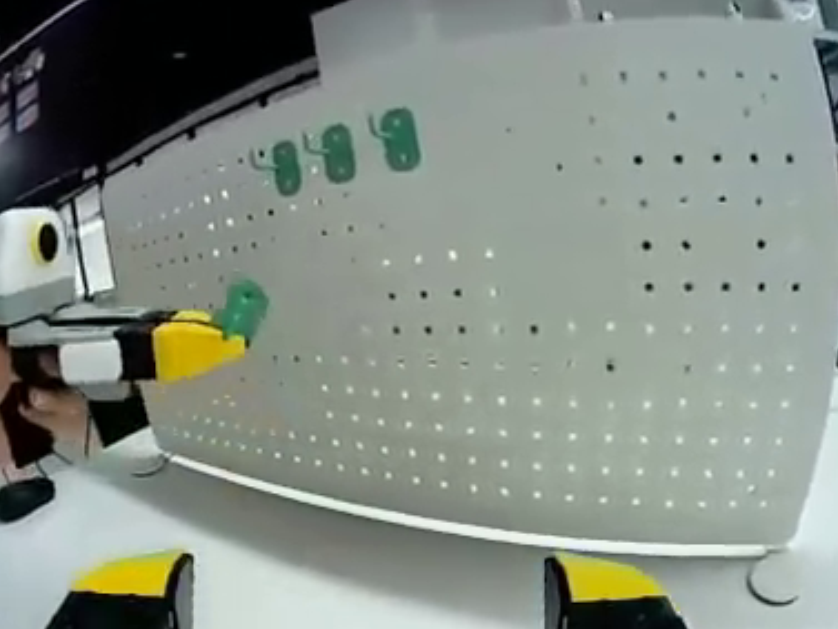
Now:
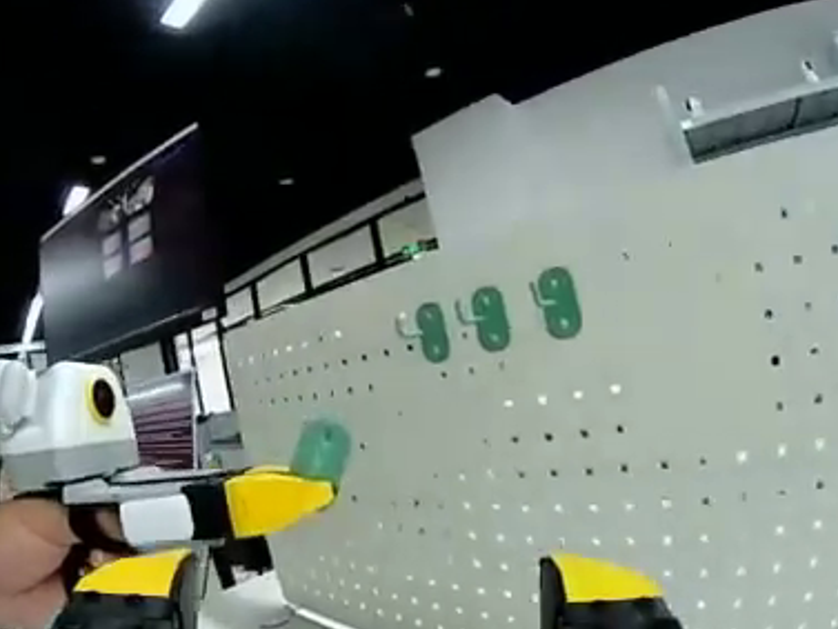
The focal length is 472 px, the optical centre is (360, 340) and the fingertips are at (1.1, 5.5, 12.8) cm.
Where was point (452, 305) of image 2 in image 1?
[302, 140]
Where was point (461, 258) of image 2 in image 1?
[315, 101]
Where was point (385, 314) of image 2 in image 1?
[244, 150]
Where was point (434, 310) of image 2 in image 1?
[288, 147]
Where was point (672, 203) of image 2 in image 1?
[524, 62]
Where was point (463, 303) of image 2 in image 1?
[312, 137]
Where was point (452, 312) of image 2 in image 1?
[302, 146]
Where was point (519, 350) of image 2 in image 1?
[362, 182]
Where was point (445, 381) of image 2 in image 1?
[298, 215]
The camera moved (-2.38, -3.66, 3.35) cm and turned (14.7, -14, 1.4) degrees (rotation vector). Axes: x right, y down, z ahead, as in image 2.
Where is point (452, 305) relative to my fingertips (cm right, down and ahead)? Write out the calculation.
Same point in image 1: (302, 140)
Lens distortion: too large to triangulate
Depth: about 33.6 cm
Right of the camera = (x - centre x) * depth / focal length = (452 - 360) * 33.6 / 472 = 6.5 cm
Down from the camera = (y - centre y) * depth / focal length = (305 - 340) * 33.6 / 472 = -2.5 cm
Offset = (right, down, depth) - fingertips = (6.5, -2.5, 33.6) - (1.1, 5.5, 12.8) = (5.4, -8.0, 20.8) cm
Would closing now pinch that exact spot? no
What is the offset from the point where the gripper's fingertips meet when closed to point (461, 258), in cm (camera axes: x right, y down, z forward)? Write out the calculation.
Same point in image 1: (315, 101)
Lens distortion: too large to triangulate
Depth: about 32.6 cm
Right of the camera: about 7.1 cm
Down from the camera: about -5.8 cm
Offset = (right, down, depth) - fingertips = (7.1, -5.8, 32.6) - (1.1, 5.5, 12.8) = (6.0, -11.3, 19.8) cm
Would closing now pinch that exact spot? no
